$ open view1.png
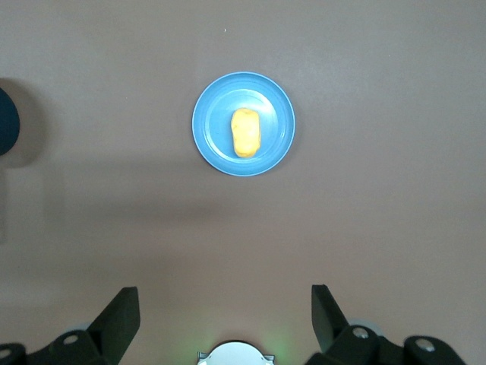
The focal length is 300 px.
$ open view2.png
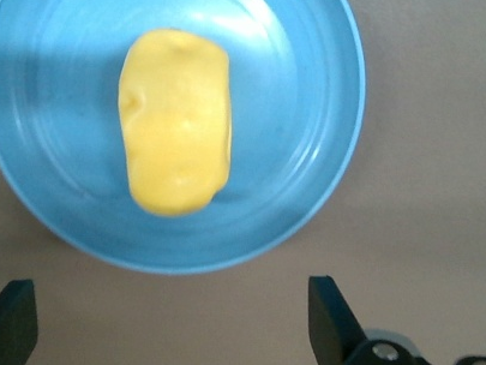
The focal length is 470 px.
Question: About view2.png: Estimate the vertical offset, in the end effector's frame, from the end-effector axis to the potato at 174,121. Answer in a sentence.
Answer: The vertical component of the potato at 174,121's offset from the gripper axis, in the wrist image, is 5.3 centimeters up.

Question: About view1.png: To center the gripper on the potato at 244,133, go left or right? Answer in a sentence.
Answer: With respect to the fingers, the potato at 244,133 is located on the right.

